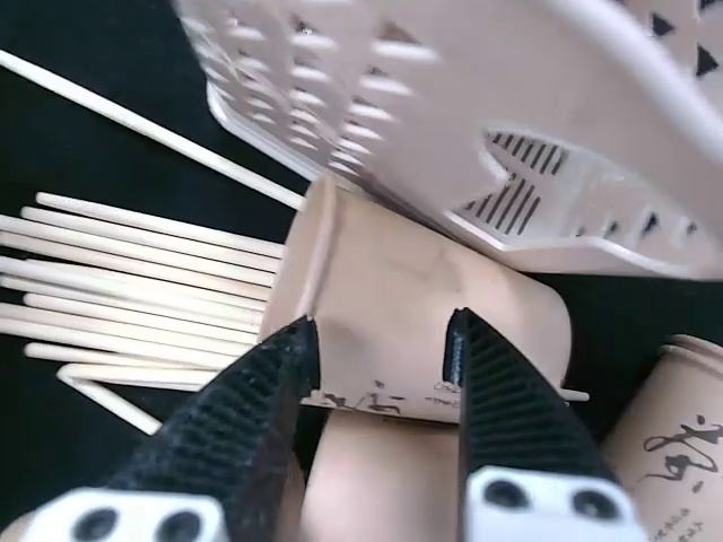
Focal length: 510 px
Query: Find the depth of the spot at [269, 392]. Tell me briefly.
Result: Roughly 10.3 cm.
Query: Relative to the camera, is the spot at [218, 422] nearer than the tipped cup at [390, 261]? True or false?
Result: True
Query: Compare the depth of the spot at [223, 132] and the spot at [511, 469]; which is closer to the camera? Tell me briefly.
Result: The nearer one is the spot at [511, 469].
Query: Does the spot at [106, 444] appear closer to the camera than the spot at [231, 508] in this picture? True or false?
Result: False
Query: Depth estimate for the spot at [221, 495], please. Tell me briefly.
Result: Approximately 7.9 cm.
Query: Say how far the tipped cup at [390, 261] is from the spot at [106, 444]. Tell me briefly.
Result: It comes to 13.4 cm.
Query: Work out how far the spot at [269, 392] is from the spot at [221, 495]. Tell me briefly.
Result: Looks like 2.6 cm.
